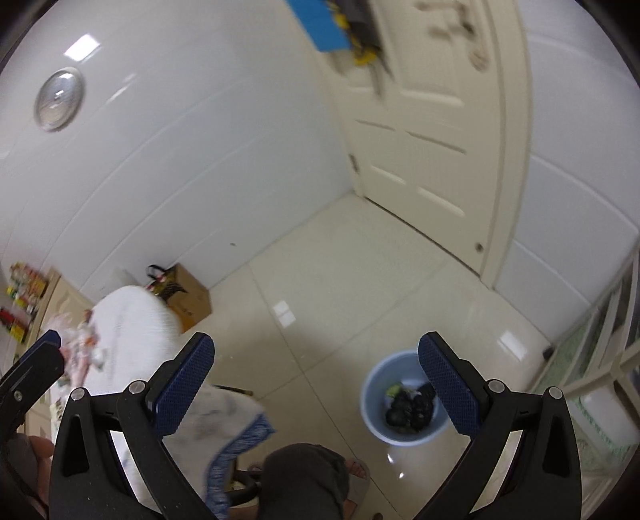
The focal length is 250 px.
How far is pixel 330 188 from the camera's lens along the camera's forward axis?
141.1 centimetres

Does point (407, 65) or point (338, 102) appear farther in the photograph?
point (338, 102)

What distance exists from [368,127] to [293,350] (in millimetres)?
991

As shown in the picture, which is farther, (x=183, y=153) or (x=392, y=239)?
(x=392, y=239)

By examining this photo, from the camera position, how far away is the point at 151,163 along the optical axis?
2.840 ft

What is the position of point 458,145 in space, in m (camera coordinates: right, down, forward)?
(0.433, -0.352, 0.584)

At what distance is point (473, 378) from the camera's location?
6.8 centimetres

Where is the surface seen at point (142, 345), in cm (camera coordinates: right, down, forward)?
(-23.7, 11.3, 26.7)

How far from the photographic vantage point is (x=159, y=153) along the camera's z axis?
2.823 feet

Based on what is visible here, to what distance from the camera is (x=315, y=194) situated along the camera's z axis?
4.545 feet

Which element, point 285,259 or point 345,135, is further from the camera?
point 285,259

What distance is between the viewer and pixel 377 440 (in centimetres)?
63.0

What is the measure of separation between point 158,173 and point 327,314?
3.263ft

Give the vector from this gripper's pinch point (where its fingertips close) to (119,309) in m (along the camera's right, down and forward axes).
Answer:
(-0.367, 0.049, 0.223)

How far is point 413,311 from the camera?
0.896 metres

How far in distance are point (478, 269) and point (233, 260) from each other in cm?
124.6

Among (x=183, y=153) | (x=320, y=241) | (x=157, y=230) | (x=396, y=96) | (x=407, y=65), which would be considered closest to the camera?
(x=407, y=65)

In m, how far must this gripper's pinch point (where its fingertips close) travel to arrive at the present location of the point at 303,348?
0.881

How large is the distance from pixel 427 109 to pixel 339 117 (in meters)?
0.567

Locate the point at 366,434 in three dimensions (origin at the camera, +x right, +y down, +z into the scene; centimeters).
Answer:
(17.4, 56.3, 65.8)

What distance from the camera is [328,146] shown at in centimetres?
124.0

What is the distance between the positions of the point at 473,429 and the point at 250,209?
130.2 cm

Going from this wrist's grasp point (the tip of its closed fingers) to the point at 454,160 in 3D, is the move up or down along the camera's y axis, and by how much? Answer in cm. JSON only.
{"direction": "up", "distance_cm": 36.3}

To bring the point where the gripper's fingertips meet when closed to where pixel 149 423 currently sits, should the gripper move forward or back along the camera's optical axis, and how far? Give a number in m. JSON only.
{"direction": "back", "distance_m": 0.080}

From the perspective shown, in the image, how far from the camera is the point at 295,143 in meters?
1.145

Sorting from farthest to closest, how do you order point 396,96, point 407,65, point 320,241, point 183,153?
point 320,241, point 183,153, point 396,96, point 407,65

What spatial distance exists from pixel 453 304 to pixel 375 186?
2.371 feet
